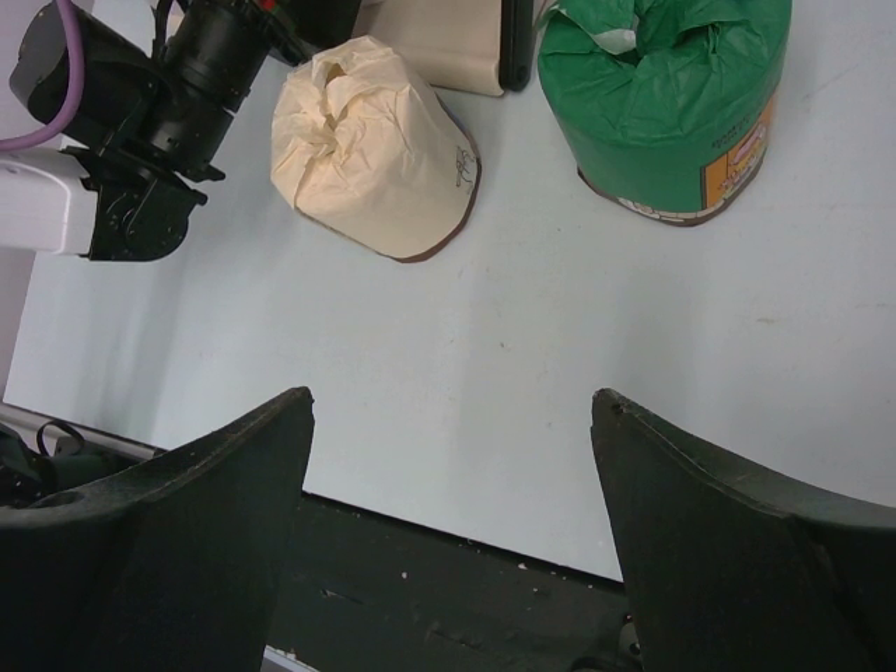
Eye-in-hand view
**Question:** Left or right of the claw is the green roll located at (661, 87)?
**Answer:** Right

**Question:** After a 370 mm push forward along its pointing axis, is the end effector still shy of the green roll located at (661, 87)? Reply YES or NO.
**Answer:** NO

